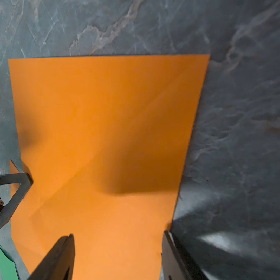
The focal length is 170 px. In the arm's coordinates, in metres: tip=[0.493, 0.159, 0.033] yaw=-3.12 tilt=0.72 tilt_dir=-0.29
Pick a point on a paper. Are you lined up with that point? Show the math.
Paper: pixel (107, 122)
Spot straight below the gripper: (138, 229)
Gap right in the picture ≈ -0.023 m
Gap up in the picture ≈ 0.062 m
Picture right, in the arm's axes = (cos(yaw), sin(yaw)) = (cos(-3.12), sin(-3.12)) = (-1.000, -0.022)
Picture up, in the arm's axes = (-sin(yaw), cos(yaw)) = (0.022, -1.000)
Move = gap right × picture right + gap up × picture up = -0.023 × (-1.000, -0.022) + 0.062 × (0.022, -1.000) = (0.024, -0.061) m
Goal = tip + move = (0.493, 0.159) + (0.024, -0.061) = (0.517, 0.098) m
Length of the move = √(0.024² + (-0.061)²) = 0.066 m
Lined up (within 0.02 m)? 0.066 ≥ 0.02, so no
